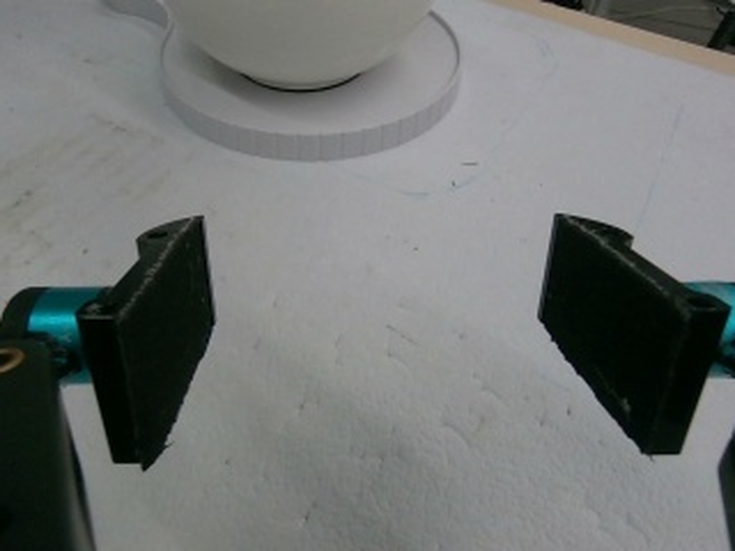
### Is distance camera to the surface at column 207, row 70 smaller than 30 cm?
Yes

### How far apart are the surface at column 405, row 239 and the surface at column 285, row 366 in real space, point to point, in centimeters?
Close to 7.4 cm.

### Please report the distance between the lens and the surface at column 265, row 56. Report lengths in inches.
8.4 in from the camera.

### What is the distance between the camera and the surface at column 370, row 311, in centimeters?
About 18.4 cm.

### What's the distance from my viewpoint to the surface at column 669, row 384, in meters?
0.080 m, roughly.

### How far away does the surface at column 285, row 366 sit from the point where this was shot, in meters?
The surface at column 285, row 366 sits about 0.168 m away.

